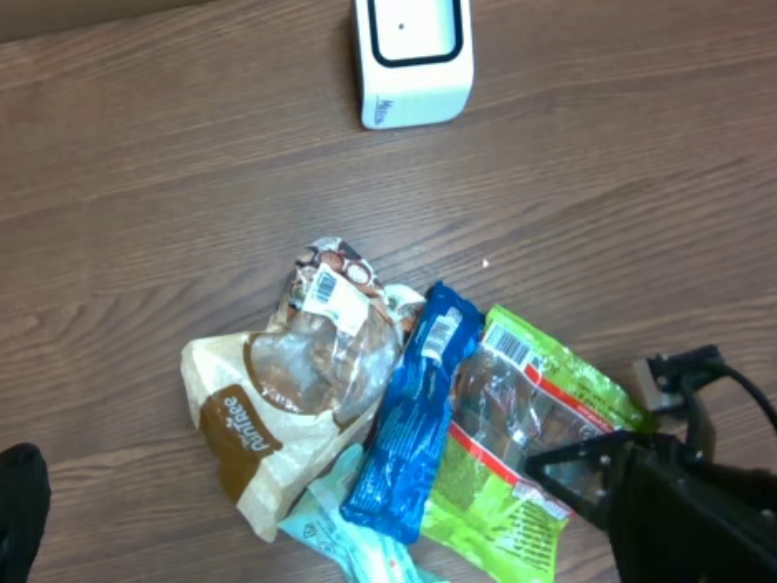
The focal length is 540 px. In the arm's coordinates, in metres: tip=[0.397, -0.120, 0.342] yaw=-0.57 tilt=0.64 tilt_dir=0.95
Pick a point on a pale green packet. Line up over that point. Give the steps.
Pale green packet: pixel (540, 401)
Where the gripper would land: (303, 409)
Offset right in the picture ≈ 0.182 m
Offset up in the picture ≈ 0.007 m
Picture right, in the arm's axes = (cos(yaw), sin(yaw)) = (cos(-0.57), sin(-0.57)) = (0.842, -0.540)
Picture up, in the arm's axes = (-sin(yaw), cos(yaw)) = (0.540, 0.842)
Move = offset right * picture right + offset up * picture up = 0.182 * (0.842, -0.540) + 0.007 * (0.540, 0.842) = (0.157, -0.092) m
Goal = tip + move = (0.397, -0.120) + (0.157, -0.092) = (0.554, -0.212) m
Length of the move = sqrt(0.157^2 + (-0.092)^2) = 0.182 m
Already lined up (within 0.02 m)? 0.182 >= 0.02, so no
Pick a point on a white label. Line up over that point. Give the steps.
White label: pixel (335, 300)
Where the gripper would land: (303, 409)
Offset right in the picture ≈ 0.023 m
Offset up in the picture ≈ 0.084 m
Picture right, in the arm's axes = (cos(yaw), sin(yaw)) = (cos(-0.57), sin(-0.57)) = (0.842, -0.540)
Picture up, in the arm's axes = (-sin(yaw), cos(yaw)) = (0.540, 0.842)
Move = offset right * picture right + offset up * picture up = 0.023 * (0.842, -0.540) + 0.084 * (0.540, 0.842) = (0.065, 0.058) m
Goal = tip + move = (0.397, -0.120) + (0.065, 0.058) = (0.462, -0.062) m
Length of the move = sqrt(0.065^2 + 0.058^2) = 0.087 m
Already lined up (within 0.02 m)? 0.087 >= 0.02, so no
